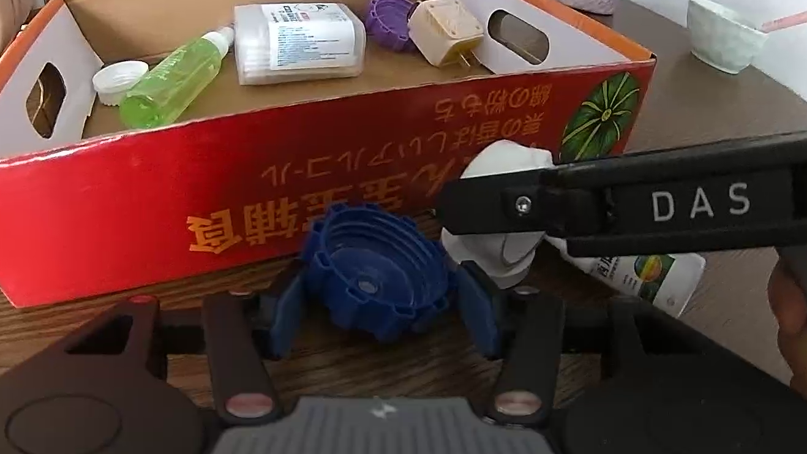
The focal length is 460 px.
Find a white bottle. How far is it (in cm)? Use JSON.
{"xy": [651, 277], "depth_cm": 14.5}
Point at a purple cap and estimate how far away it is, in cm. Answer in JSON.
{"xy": [389, 22], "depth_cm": 35.0}
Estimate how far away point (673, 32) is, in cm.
55.4
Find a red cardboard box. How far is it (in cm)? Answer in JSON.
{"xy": [143, 215], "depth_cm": 13.7}
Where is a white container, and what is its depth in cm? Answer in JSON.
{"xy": [296, 45], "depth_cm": 27.8}
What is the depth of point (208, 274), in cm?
16.7
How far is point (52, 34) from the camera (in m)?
0.22
